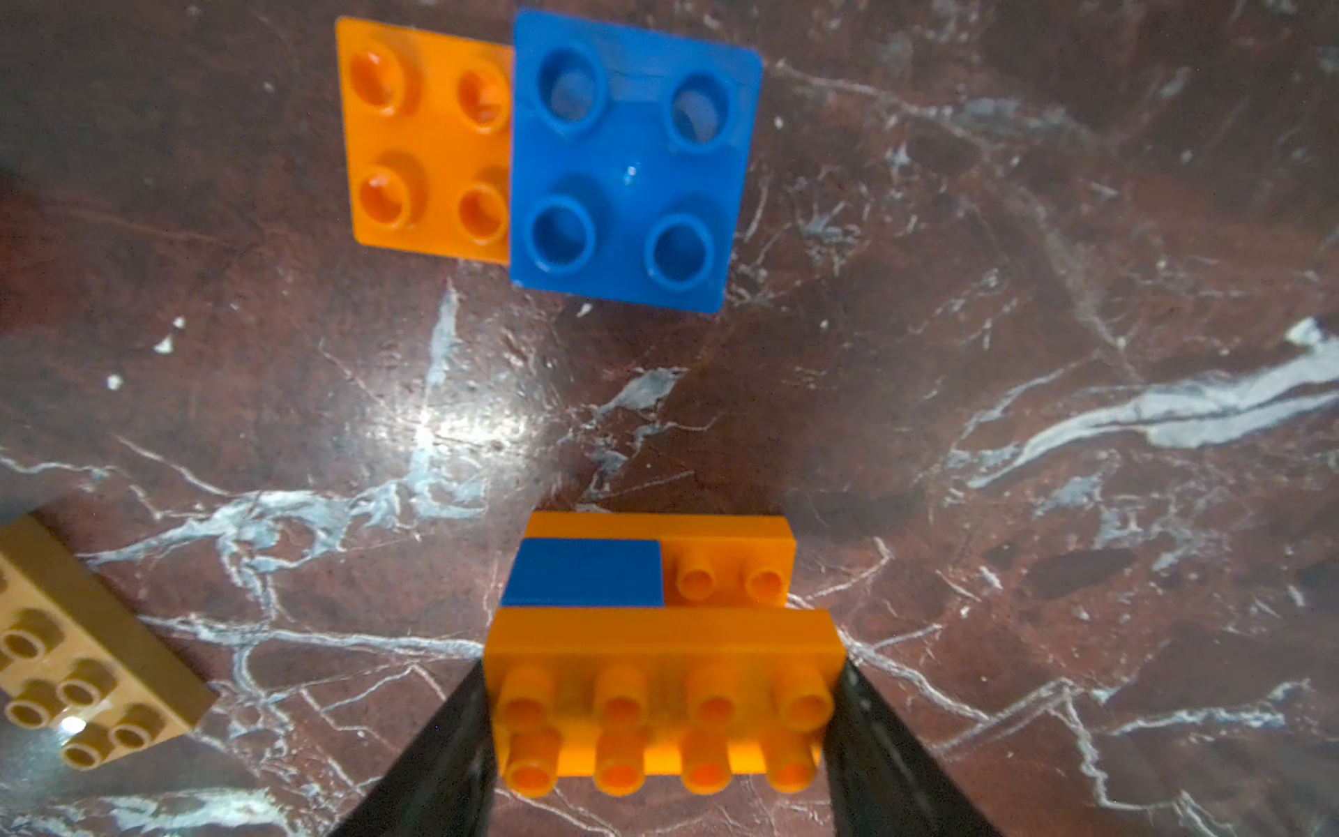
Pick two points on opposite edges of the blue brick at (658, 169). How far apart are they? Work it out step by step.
Physical size ≈ 3.1 cm
Edge pixels: (513, 146), (743, 183)
Size in pixels = √((743 − 513)² + (183 − 146)²) = 233 px
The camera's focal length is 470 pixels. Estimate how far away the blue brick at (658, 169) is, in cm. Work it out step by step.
Depth = focal length × physical size ÷ size in pixels = 470 × 3.1 ÷ 233 = 6.3 cm
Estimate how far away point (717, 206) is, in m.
0.07
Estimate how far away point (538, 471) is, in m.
0.11
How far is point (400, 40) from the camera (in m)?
0.07
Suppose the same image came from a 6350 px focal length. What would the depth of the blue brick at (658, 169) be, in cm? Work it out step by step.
Depth = focal length × physical size ÷ size in pixels = 6350 × 3.1 ÷ 233 = 84.5 cm
